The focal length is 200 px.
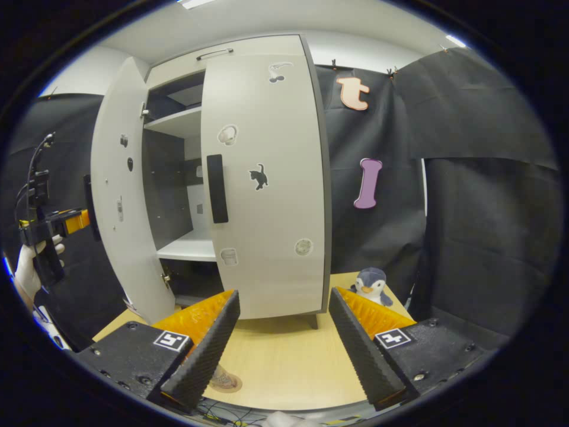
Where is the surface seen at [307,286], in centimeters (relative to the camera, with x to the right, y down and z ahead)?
(6.1, 21.0, 45.0)

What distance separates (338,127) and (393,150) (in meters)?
0.339

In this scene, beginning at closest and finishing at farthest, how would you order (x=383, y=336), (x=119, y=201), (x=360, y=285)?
(x=383, y=336) < (x=119, y=201) < (x=360, y=285)

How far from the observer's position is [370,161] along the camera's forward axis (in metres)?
0.888

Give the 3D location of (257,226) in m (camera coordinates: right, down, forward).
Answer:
(-0.058, 0.031, 0.404)

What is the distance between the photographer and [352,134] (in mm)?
873

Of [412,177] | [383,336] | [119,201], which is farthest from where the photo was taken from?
[412,177]

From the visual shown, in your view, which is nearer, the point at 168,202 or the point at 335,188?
the point at 168,202

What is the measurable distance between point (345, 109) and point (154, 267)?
3.818 feet

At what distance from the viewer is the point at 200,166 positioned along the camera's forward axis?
25.98 inches

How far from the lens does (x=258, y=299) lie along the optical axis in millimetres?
444

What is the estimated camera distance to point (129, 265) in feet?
1.129

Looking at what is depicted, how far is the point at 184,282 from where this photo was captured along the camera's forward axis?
1.930 feet

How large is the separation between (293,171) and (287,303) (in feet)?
1.245

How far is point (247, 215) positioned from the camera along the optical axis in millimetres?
396

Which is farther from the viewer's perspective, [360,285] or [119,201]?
[360,285]

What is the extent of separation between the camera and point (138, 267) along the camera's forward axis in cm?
38.0

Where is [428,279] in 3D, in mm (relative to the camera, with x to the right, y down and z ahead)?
(773, 386, 731)

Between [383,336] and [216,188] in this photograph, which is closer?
[383,336]

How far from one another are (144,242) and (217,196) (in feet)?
0.979

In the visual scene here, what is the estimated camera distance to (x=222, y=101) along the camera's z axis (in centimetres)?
33.3

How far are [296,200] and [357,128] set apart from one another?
0.754 m

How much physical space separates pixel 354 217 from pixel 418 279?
0.601 metres
